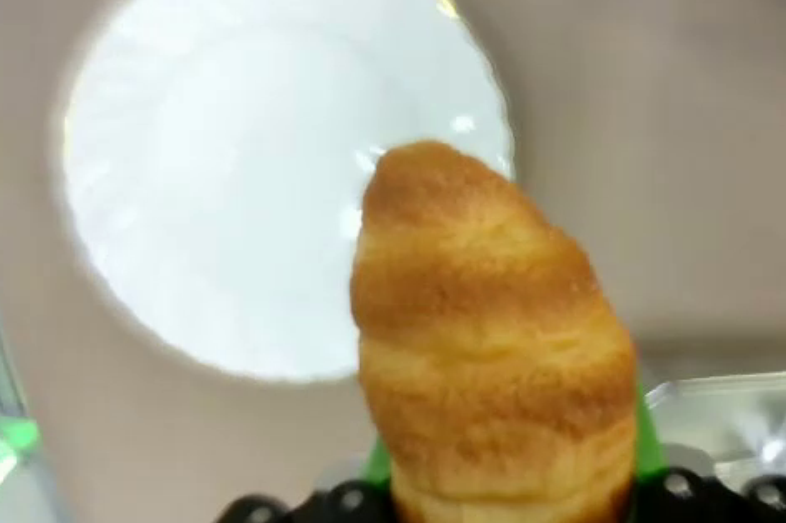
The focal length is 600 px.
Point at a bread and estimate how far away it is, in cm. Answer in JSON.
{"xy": [500, 353], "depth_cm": 9.7}
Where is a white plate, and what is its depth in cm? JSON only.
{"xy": [240, 95], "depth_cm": 25.8}
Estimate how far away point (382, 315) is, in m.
0.10
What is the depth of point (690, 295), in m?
0.34
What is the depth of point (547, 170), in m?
0.30
